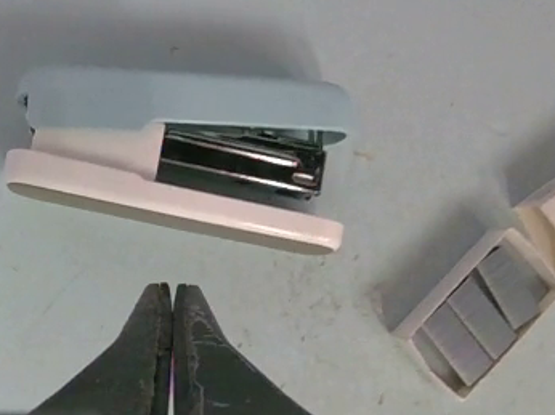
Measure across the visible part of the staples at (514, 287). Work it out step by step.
True span ≈ 2.7 cm
Edges: (487, 255), (537, 314)
Span in pixels = √((537 − 487)² + (314 − 255)²) = 77 px
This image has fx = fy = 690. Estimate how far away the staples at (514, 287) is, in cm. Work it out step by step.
Distance from the camera = focal length × true span ÷ span in pixels = 690 × 2.7 ÷ 77 = 24.2 cm
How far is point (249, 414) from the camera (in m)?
0.080
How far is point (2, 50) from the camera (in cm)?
22.5
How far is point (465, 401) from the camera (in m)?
0.240
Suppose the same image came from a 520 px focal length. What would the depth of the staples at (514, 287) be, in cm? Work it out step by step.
Distance from the camera = focal length × true span ÷ span in pixels = 520 × 2.7 ÷ 77 = 18.2 cm
